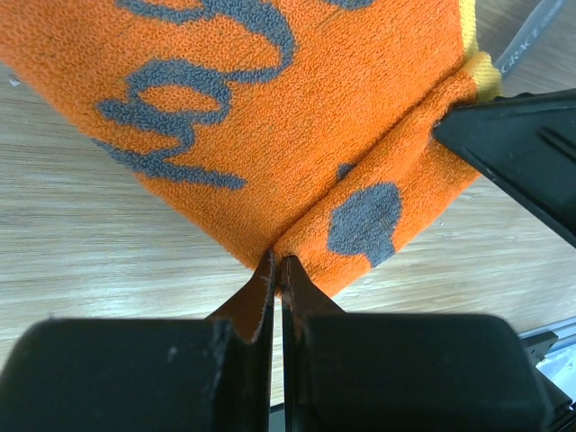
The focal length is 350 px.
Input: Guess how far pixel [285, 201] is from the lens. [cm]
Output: About 14.0 cm.
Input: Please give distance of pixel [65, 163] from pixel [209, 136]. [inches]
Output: About 1.8 in.
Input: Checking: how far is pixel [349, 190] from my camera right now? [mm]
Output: About 144 mm.
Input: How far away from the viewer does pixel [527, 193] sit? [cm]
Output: About 13.8 cm.
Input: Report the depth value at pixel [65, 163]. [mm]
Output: About 109 mm.
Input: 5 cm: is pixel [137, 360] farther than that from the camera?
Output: No.
